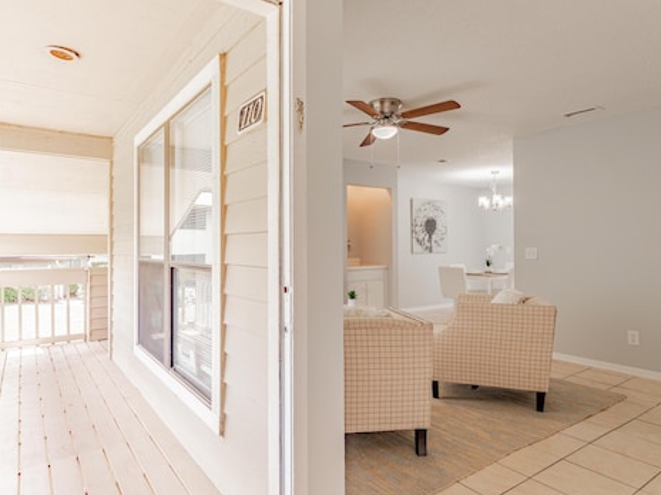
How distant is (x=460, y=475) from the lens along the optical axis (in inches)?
87.2

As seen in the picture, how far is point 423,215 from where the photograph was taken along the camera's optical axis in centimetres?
755

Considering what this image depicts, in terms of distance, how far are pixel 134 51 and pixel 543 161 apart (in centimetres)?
427

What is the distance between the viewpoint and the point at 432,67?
300 cm

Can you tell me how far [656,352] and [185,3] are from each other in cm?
468

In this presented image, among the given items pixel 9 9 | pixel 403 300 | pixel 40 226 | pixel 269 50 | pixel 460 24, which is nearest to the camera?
pixel 269 50

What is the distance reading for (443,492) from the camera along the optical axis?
2060mm

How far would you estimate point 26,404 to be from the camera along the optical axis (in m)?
2.84

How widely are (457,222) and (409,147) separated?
139 inches

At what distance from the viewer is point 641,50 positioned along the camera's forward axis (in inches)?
113

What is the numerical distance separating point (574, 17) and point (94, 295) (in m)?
5.18

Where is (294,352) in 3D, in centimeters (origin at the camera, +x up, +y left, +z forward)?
(-36, 13, 138)

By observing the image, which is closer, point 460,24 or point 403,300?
point 460,24

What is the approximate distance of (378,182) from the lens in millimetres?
6479

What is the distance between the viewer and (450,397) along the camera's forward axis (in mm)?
3342

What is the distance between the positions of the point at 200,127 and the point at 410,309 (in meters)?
5.64

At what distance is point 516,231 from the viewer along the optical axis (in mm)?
5028

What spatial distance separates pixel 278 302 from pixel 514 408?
2.49 meters

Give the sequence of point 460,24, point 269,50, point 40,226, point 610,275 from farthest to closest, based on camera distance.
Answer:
point 40,226, point 610,275, point 460,24, point 269,50

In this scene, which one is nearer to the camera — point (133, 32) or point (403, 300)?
point (133, 32)

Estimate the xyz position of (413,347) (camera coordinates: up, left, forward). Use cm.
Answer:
(-56, -45, 236)

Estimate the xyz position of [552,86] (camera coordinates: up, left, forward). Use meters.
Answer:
(1.27, -1.72, 3.42)
